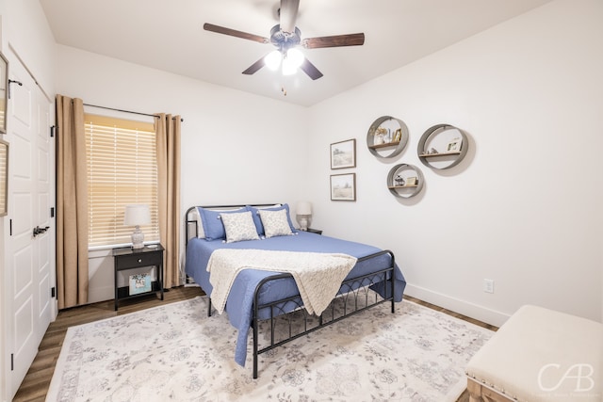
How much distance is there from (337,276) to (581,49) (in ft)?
8.91

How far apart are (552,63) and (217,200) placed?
157 inches

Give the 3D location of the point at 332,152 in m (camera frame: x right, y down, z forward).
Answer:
(0.51, -0.80, 4.49)

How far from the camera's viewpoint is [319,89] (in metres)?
4.19

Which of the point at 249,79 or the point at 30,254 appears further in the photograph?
the point at 249,79

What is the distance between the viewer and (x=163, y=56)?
3172 millimetres

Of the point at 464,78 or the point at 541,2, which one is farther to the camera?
the point at 464,78

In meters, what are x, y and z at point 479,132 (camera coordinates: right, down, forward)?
(1.81, -0.70, 2.77)

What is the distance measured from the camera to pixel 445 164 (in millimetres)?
3037

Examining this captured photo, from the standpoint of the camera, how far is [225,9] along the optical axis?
2.38 metres

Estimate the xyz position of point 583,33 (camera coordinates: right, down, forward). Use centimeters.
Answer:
(227, -135, 218)

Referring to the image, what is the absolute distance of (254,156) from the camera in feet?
14.5

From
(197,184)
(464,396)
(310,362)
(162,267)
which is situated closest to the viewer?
(464,396)

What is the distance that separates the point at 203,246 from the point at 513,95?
11.5ft

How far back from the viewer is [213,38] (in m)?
2.81

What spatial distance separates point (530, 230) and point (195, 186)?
3.87 metres

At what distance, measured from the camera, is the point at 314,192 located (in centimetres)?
489

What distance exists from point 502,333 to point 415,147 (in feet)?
7.53

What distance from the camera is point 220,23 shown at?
257cm

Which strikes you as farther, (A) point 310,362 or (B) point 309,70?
(B) point 309,70

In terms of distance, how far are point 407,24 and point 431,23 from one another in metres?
0.22

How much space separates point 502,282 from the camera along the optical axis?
2652 mm

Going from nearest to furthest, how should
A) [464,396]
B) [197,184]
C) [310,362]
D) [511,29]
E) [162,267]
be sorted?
[464,396] → [310,362] → [511,29] → [162,267] → [197,184]
